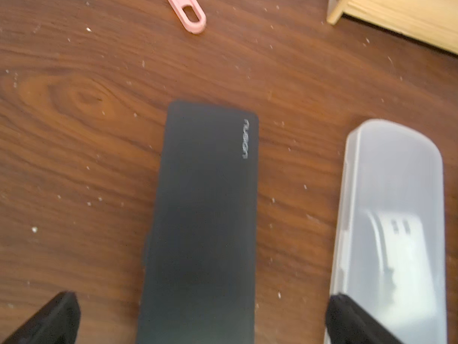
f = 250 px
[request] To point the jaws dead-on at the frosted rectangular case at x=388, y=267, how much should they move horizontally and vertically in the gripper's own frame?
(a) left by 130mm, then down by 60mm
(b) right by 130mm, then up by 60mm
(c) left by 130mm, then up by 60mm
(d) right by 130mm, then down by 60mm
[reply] (d)
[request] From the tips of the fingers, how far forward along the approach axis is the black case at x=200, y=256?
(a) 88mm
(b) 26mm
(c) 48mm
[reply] (c)
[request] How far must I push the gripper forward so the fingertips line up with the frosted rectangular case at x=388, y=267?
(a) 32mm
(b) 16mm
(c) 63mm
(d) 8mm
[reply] (c)
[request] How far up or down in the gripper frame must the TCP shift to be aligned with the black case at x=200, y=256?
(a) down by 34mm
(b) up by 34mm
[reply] (a)
